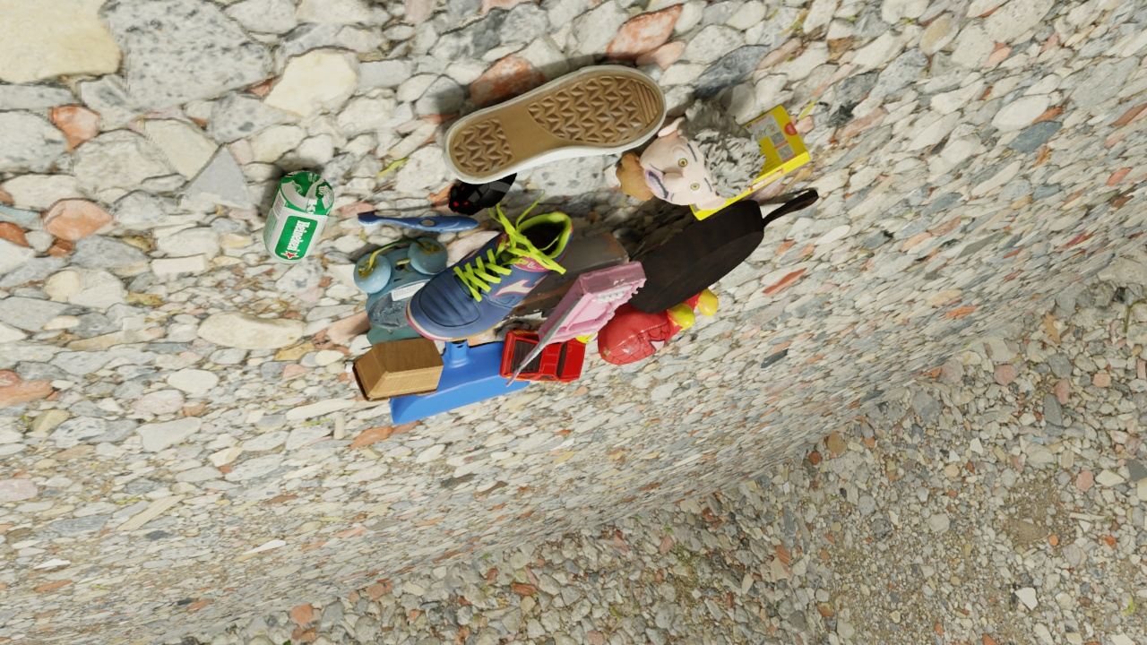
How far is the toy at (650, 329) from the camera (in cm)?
129.5
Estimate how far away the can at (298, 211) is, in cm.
81.5
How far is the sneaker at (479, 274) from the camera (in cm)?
95.4
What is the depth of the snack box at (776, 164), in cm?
100.4
